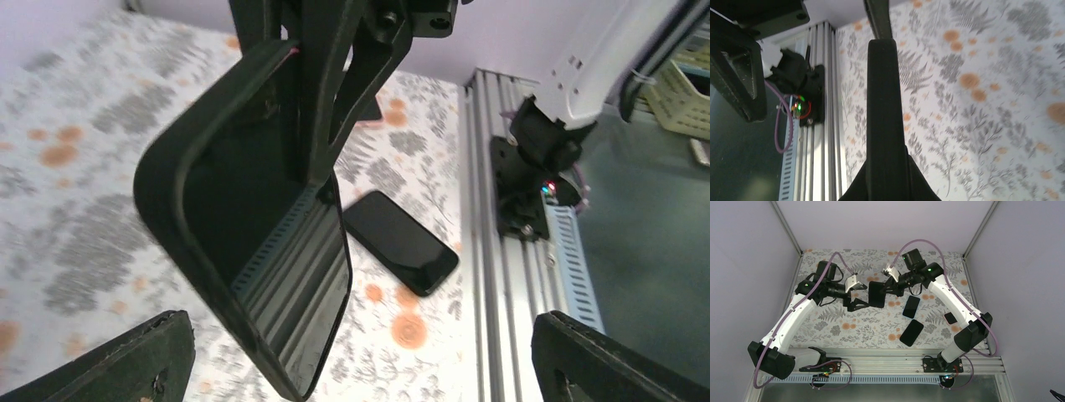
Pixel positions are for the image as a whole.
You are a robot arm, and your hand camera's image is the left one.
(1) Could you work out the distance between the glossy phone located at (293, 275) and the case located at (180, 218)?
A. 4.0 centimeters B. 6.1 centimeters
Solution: B
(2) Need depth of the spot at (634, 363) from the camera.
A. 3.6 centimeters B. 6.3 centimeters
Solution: B
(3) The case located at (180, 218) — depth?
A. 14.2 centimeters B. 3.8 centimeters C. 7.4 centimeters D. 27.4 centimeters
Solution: C
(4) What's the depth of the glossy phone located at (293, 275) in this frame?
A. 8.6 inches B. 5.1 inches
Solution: B
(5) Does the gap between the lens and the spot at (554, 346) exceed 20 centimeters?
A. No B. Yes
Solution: A
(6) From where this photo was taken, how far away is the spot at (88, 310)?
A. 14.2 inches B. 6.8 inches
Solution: A
